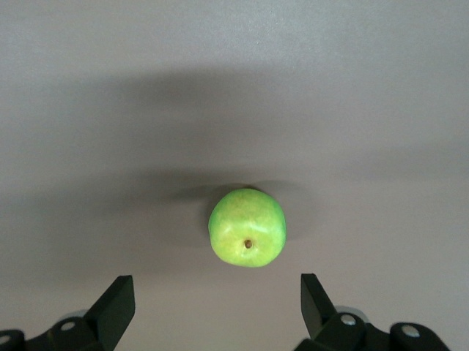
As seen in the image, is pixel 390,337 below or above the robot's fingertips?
below

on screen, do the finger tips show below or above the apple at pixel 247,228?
below

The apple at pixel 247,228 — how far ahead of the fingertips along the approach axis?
10.9 cm

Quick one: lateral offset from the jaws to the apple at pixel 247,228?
2.3 cm right

